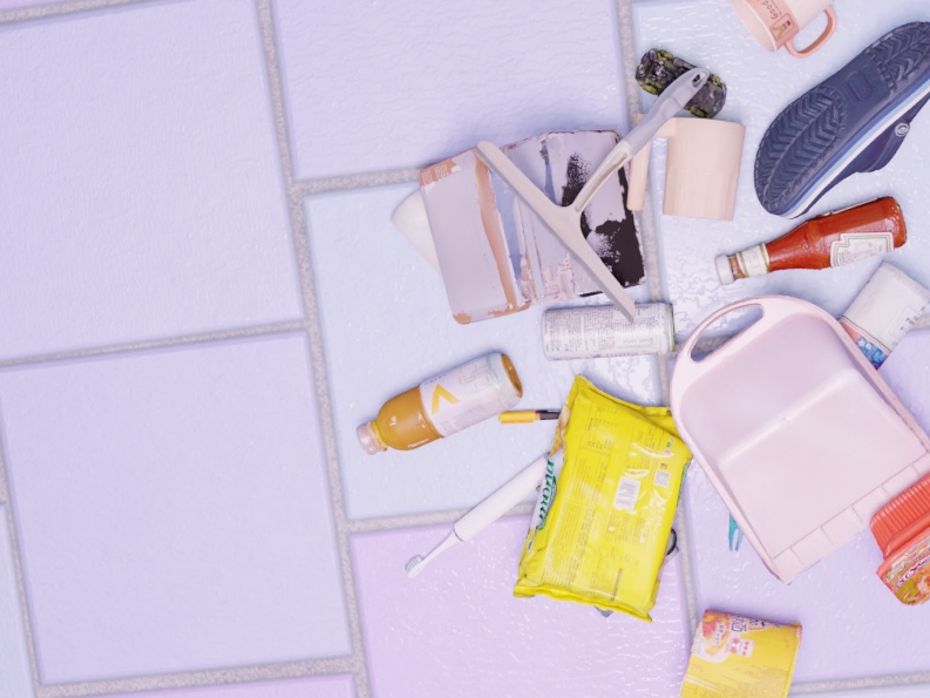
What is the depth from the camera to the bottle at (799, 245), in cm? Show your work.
Edge pixels: (716, 273), (903, 217)
Actual size across the line of sight ≈ 21.4 cm
Size in the image = √((903 − 716)² + (273 − 217)²) = 195 px
Focal length ≈ 1080 px
Depth = focal length × actual size / size in the image = 1080 × 21.4 / 195 = 118.5 cm
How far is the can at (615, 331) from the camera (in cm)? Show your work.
Edge pixels: (541, 334), (674, 327)
Actual size across the line of sight ≈ 14.8 cm
Size in the image = √((674 − 541)² + (334 − 327)²) = 133 px
Depth = focal length × actual size / size in the image = 1080 × 14.8 / 133 = 120.2 cm
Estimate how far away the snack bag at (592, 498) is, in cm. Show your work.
Edge pixels: (636, 404), (579, 603)
Actual size across the line of sight ≈ 22.5 cm
Size in the image = √((636 − 579)² + (603 − 404)²) = 207 px
Depth = focal length × actual size / size in the image = 1080 × 22.5 / 207 = 117.4 cm
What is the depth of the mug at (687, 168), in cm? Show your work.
Edge pixels: (629, 169), (740, 168)
Actual size across the line of sight ≈ 12.0 cm
Size in the image = √((740 − 629)² + (169 − 168)²) = 111 px
Depth = focal length × actual size / size in the image = 1080 × 12.0 / 111 = 116.8 cm
